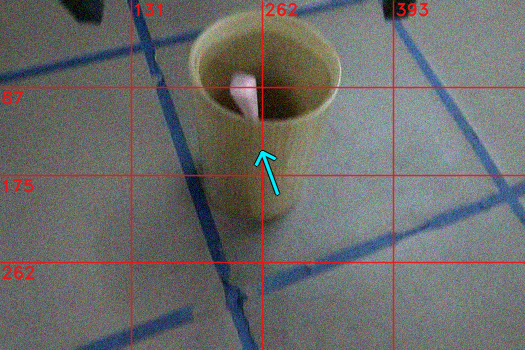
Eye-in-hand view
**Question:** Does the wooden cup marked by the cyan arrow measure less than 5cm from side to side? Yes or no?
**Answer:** no

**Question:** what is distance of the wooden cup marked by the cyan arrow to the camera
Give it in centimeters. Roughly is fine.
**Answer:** 26

